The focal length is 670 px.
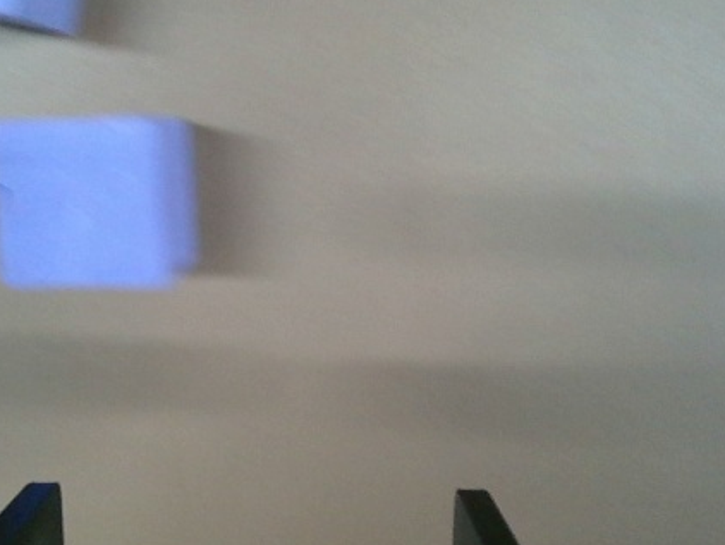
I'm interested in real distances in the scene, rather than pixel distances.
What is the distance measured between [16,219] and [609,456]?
275 mm

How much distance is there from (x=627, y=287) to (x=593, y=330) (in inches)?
0.94

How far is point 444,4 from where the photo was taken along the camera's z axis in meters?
0.275

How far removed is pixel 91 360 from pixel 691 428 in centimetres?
27.7

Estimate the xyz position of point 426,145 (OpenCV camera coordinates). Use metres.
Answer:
(0.027, -0.054, 0.285)

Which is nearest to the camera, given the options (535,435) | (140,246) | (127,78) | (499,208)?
(140,246)

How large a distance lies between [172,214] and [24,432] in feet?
0.457

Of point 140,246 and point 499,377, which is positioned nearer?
point 140,246

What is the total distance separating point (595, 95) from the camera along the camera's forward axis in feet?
0.944

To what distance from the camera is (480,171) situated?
29.0cm

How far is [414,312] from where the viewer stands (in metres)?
0.299

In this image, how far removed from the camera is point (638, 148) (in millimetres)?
294

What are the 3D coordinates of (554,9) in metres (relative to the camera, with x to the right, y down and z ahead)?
(0.078, -0.108, 0.280)

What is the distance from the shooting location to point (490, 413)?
311 millimetres

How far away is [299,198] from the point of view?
28.5cm

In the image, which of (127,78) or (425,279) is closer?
(127,78)

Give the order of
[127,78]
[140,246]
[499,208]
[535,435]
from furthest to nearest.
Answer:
1. [535,435]
2. [499,208]
3. [127,78]
4. [140,246]

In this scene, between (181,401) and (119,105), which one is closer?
(119,105)

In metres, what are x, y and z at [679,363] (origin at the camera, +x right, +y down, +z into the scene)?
(0.143, 0.041, 0.315)

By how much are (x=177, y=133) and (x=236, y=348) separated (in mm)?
97

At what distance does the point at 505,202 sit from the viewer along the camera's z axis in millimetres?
293

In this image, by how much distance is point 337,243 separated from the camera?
290 mm

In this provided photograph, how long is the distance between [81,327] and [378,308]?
5.22 inches
